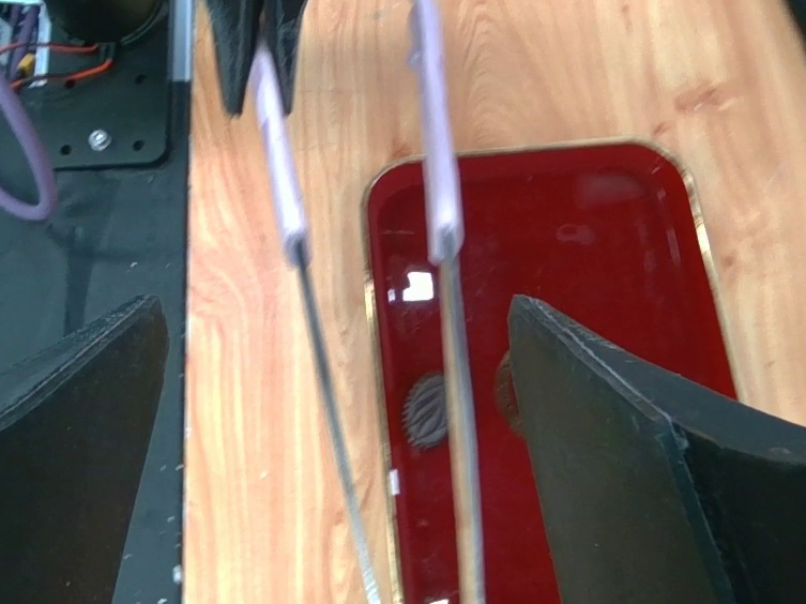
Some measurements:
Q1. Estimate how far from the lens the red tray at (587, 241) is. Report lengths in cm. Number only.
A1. 35.6

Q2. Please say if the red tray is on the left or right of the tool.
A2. right

